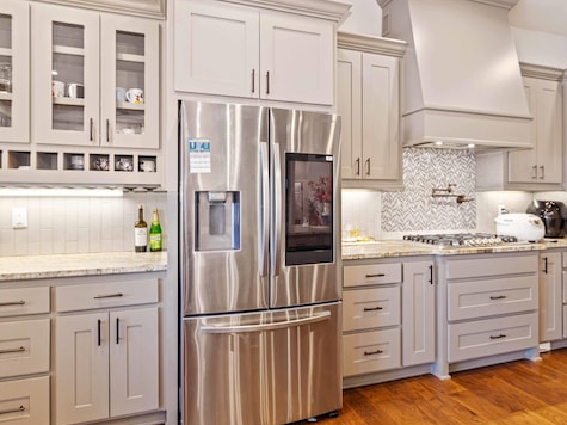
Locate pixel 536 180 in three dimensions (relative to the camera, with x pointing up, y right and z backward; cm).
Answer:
(29, 233, -344)

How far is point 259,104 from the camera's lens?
2091mm

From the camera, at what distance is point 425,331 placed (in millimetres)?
2593

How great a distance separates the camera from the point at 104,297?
1.90 metres

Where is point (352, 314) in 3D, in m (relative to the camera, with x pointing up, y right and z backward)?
(-0.66, 0.45, -2.41)

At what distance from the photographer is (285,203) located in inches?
78.2

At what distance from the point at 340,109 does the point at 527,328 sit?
2192mm

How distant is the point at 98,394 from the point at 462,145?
2.98m

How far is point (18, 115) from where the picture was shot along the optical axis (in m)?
1.96

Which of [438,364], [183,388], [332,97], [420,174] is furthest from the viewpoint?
[420,174]

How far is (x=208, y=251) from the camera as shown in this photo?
188 centimetres

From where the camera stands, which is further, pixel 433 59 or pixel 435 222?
pixel 435 222

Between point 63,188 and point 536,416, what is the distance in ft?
9.99

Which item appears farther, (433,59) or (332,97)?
(433,59)

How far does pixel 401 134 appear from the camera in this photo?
9.51ft

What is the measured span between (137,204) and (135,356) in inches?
39.5

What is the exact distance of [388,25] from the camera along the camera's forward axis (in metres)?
3.05

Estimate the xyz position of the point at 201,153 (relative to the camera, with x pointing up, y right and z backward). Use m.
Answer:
(0.30, -0.41, -1.84)

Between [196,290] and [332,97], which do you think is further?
[332,97]

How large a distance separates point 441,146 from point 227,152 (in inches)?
79.4

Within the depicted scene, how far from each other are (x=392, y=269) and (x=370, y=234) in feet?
2.21

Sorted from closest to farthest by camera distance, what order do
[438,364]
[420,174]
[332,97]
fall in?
[332,97] < [438,364] < [420,174]

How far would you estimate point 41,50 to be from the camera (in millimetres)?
1994
